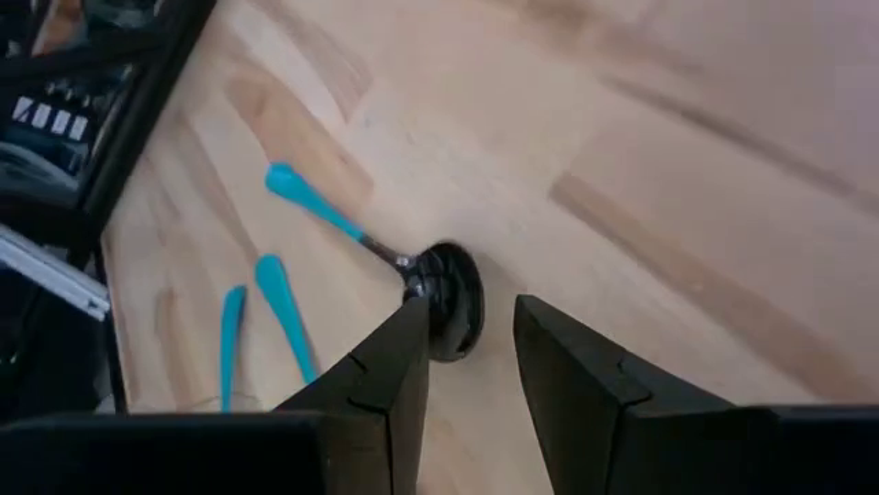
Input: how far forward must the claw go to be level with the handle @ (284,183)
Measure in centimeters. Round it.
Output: 17
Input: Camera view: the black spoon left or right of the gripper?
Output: left
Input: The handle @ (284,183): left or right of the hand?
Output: left
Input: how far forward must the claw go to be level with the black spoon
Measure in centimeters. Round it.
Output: 5
